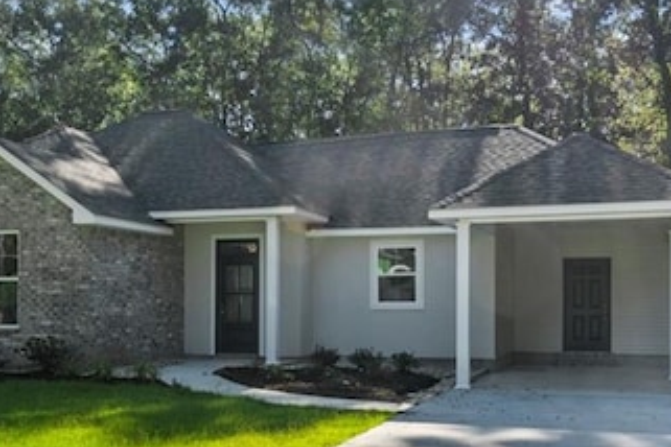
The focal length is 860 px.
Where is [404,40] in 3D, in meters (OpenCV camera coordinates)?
(2.24, -5.99, 29.19)

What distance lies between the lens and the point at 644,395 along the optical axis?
12040mm

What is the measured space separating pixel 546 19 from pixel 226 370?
2058 centimetres

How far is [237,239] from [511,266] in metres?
5.49

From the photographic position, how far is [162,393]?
11.9 m

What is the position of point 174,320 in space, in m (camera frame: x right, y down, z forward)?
(-3.07, 1.85, 16.21)

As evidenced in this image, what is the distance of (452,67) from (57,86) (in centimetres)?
1402

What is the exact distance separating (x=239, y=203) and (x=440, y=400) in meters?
5.71

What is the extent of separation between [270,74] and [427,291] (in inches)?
621

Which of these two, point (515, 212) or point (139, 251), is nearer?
point (515, 212)

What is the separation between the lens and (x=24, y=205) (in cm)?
1476

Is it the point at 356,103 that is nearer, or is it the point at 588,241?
the point at 588,241

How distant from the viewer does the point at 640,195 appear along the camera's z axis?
1216 centimetres

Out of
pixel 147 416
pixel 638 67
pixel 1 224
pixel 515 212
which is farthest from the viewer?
pixel 638 67

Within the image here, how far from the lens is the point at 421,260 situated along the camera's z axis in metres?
15.8

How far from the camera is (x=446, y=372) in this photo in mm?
14690

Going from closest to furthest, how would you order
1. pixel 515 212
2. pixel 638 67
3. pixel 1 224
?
pixel 515 212, pixel 1 224, pixel 638 67

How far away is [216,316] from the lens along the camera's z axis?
16.4 m

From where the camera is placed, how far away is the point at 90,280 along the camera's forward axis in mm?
14356

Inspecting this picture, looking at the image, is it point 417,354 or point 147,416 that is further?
point 417,354

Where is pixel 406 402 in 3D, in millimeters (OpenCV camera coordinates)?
(938, 2376, 11379)

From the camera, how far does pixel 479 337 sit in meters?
15.6

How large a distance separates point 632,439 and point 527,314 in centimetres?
896
